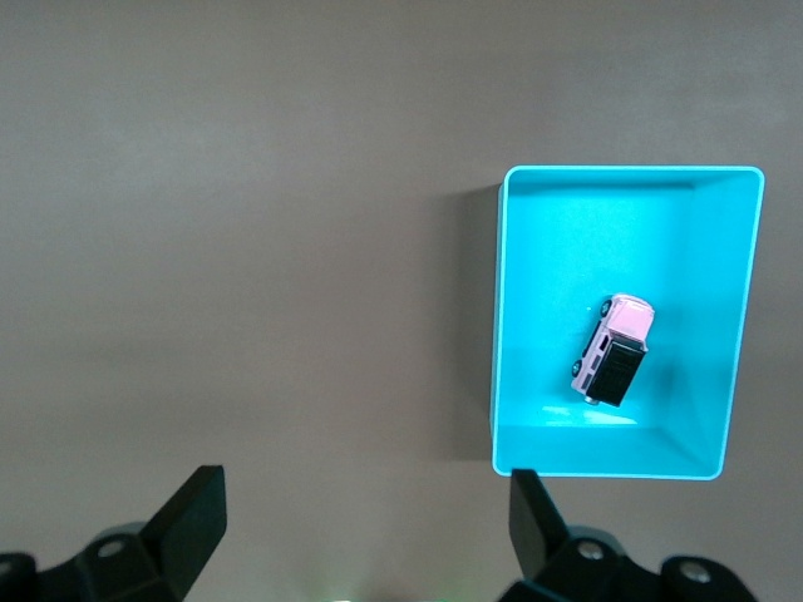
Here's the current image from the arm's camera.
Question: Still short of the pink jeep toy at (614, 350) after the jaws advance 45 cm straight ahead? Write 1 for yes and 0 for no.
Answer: 0

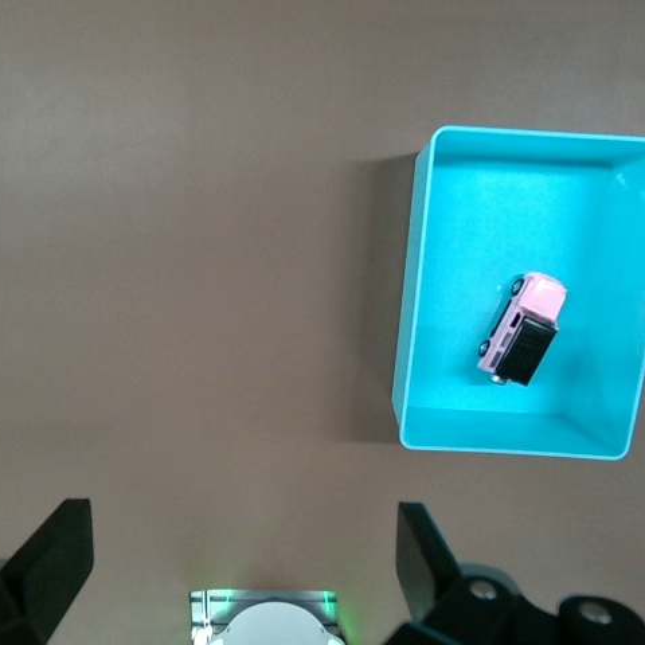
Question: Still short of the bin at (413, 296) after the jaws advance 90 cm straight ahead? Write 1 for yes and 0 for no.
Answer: 0

